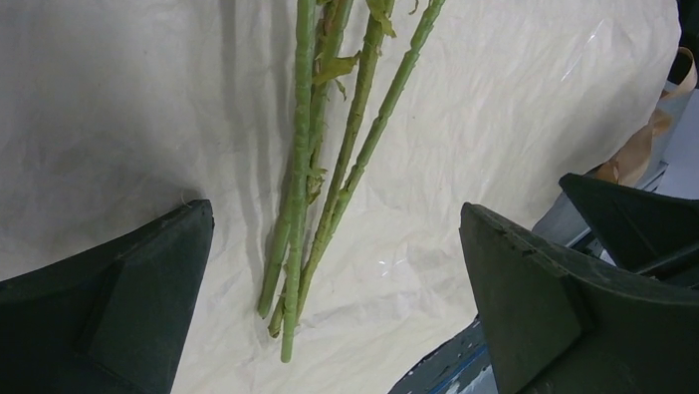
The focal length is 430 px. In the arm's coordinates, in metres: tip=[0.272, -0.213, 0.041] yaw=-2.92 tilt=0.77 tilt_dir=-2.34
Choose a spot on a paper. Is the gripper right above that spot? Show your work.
Paper: pixel (108, 22)
Spot straight below the gripper: (303, 188)
Offset right in the picture ≈ -0.052 m
Offset up in the picture ≈ 0.065 m
Picture right, in the arm's axes = (cos(yaw), sin(yaw)) = (cos(-2.92), sin(-2.92)) = (-0.976, -0.220)
Picture up, in the arm's axes = (-sin(yaw), cos(yaw)) = (0.220, -0.976)
Move = offset right * picture right + offset up * picture up = -0.052 * (-0.976, -0.220) + 0.065 * (0.220, -0.976) = (0.065, -0.052) m
Goal = tip + move = (0.272, -0.213) + (0.065, -0.052) = (0.337, -0.265) m
Distance to move = sqrt(0.065^2 + (-0.052)^2) = 0.083 m
Lined up (within 0.02 m)? 0.083 >= 0.02, so no
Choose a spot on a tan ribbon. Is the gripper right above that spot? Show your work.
Tan ribbon: pixel (624, 169)
Spot straight below the gripper: (303, 188)
Offset right in the picture ≈ 0.353 m
Offset up in the picture ≈ -0.109 m (measured in the arm's xy plane; from this camera angle, the point appears above the landing spot)
Picture right, in the arm's axes = (cos(yaw), sin(yaw)) = (cos(-2.92), sin(-2.92)) = (-0.976, -0.220)
Picture up, in the arm's axes = (-sin(yaw), cos(yaw)) = (0.220, -0.976)
Move = offset right * picture right + offset up * picture up = 0.353 * (-0.976, -0.220) + (-0.109) * (0.220, -0.976) = (-0.369, 0.029) m
Goal = tip + move = (0.272, -0.213) + (-0.369, 0.029) = (-0.097, -0.184) m
Distance to move = sqrt((-0.369)^2 + 0.029^2) = 0.370 m
Lined up (within 0.02 m)? 0.370 >= 0.02, so no
